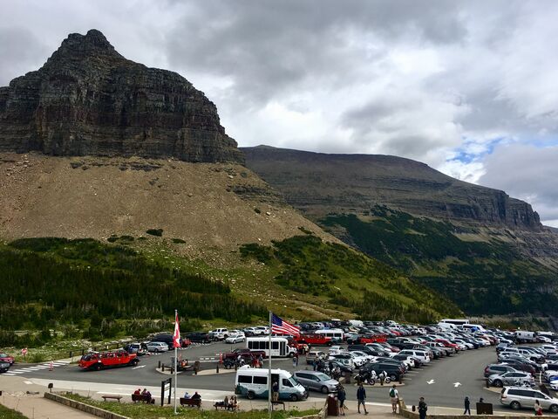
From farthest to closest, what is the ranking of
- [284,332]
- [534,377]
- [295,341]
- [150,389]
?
1. [295,341]
2. [534,377]
3. [150,389]
4. [284,332]

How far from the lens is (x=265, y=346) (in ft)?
177

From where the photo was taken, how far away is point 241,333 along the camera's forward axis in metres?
72.6

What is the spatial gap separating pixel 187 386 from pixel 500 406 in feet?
77.7

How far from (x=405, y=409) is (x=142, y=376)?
2511 centimetres

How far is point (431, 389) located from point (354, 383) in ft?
20.3

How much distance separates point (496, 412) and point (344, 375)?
1425 cm

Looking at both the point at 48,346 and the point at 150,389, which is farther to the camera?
the point at 48,346

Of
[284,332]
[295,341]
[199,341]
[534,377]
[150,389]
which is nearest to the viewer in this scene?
[284,332]

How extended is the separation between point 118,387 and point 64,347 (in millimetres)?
28062

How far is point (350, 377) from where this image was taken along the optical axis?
43.3 metres

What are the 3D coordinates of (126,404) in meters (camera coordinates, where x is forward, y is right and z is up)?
(32.28, -9.86, -12.63)

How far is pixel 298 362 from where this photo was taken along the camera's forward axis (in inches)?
2055

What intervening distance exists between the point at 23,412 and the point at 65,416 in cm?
306

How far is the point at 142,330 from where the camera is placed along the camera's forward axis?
76.8 meters

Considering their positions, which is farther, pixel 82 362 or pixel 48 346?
pixel 48 346

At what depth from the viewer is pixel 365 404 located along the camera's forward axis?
34375mm

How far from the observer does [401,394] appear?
124 feet

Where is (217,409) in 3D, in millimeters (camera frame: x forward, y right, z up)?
(31562, -3894, -12676)

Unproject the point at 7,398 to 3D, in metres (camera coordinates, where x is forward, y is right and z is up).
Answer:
(35.06, -19.11, -13.28)

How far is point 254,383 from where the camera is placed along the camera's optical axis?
119 ft

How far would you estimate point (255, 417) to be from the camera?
28.2m
